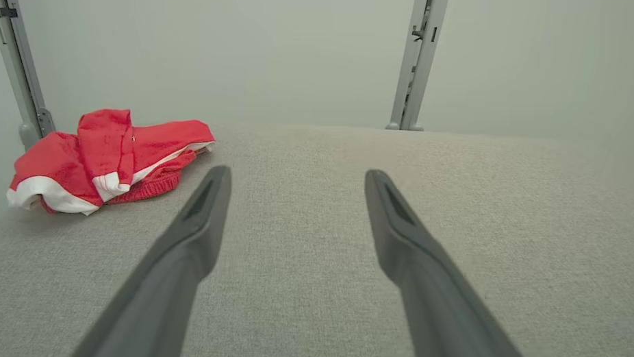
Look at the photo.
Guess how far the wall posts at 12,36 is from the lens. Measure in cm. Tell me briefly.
74.2 cm or so.
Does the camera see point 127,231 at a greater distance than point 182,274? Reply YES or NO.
YES
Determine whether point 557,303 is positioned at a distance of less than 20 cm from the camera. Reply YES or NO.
NO
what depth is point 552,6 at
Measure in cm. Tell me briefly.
About 83.5 cm from the camera.
